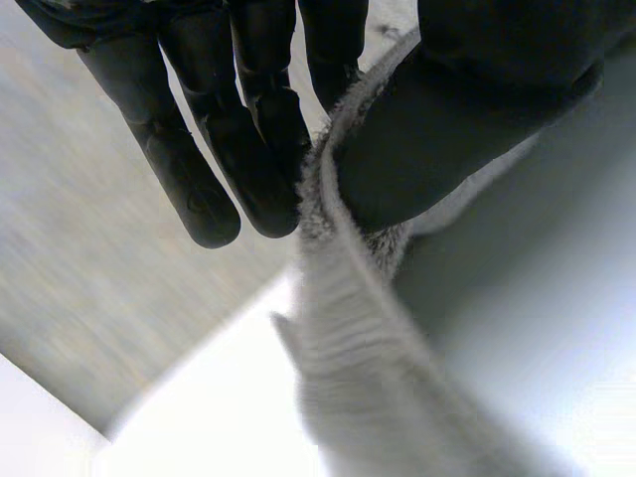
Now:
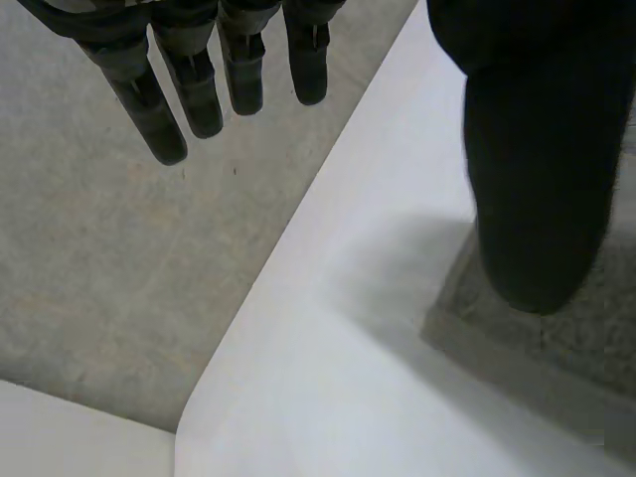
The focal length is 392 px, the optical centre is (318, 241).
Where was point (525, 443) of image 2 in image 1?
out of view
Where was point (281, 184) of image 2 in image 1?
[280, 247]
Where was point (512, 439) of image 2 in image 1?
out of view
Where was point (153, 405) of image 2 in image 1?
[99, 405]
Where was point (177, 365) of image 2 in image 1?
[135, 375]
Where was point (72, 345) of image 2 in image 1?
[52, 327]
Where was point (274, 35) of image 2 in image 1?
[314, 129]
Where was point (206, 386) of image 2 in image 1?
[154, 402]
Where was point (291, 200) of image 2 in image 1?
[284, 263]
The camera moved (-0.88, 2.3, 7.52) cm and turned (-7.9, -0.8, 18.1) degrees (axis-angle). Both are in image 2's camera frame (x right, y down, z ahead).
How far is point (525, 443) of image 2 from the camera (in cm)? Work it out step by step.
In image 1: out of view, so can't triangulate
Depth by eye ≈ 13.4 cm
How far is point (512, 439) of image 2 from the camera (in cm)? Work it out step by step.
In image 1: out of view, so can't triangulate
Depth by eye ≈ 13.9 cm
